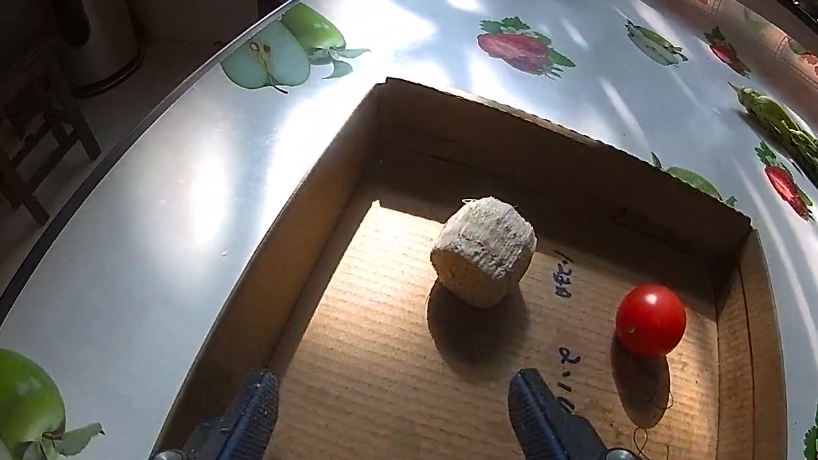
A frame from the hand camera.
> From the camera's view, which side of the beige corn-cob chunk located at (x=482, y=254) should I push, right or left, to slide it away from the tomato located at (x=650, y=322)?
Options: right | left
right
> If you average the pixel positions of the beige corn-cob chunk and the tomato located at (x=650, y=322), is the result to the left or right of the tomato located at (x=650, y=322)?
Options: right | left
left
